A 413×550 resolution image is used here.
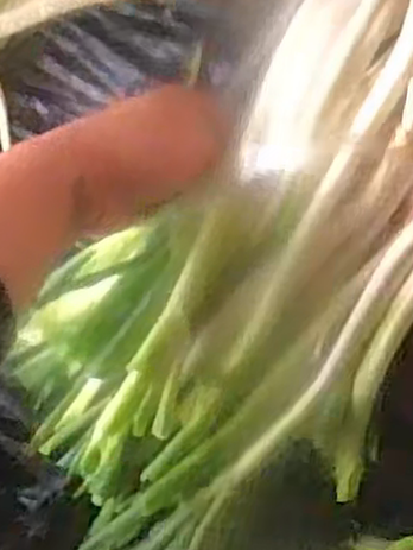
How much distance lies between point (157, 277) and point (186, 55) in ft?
0.48

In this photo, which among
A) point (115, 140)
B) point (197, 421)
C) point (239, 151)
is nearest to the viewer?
point (115, 140)

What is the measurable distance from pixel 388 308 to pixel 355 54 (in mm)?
143

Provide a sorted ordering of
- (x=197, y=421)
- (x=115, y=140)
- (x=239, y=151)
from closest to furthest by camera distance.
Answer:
(x=115, y=140) < (x=239, y=151) < (x=197, y=421)

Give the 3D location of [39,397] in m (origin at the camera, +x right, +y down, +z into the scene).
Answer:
(-0.103, 0.076, 0.580)

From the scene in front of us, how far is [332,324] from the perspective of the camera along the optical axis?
50.9 centimetres

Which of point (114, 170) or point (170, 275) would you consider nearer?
point (114, 170)

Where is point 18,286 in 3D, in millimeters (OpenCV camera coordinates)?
(-84, 5, 421)

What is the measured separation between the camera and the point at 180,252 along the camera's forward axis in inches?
19.51

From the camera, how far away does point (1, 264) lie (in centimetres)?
40.6

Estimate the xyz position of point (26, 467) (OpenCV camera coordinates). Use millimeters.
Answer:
(-115, 124, 603)

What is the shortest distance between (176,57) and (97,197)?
0.485 feet

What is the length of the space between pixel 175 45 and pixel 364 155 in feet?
0.51

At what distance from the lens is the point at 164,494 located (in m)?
0.54

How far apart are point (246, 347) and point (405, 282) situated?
9.7 centimetres

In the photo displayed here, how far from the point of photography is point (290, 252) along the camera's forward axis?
1.606 ft

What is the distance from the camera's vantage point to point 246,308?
504mm

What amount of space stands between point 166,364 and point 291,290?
7.9 centimetres

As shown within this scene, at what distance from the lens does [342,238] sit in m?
0.48

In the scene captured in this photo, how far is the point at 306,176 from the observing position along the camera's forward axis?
0.48m

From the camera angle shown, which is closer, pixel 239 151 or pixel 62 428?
pixel 239 151

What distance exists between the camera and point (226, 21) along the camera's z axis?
0.55 metres

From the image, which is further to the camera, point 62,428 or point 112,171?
point 62,428
